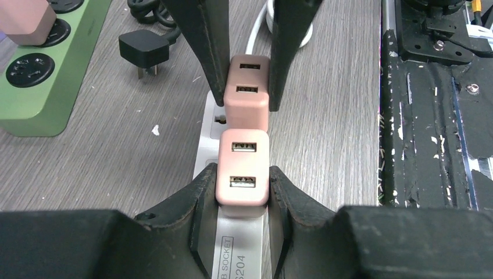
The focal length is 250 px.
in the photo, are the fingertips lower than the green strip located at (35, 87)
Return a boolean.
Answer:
true
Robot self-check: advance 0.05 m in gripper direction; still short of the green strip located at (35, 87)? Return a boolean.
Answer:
true
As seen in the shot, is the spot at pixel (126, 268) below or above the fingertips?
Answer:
below
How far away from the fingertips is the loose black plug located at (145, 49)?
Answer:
13.8 cm
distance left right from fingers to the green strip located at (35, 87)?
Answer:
16.8 cm to the left
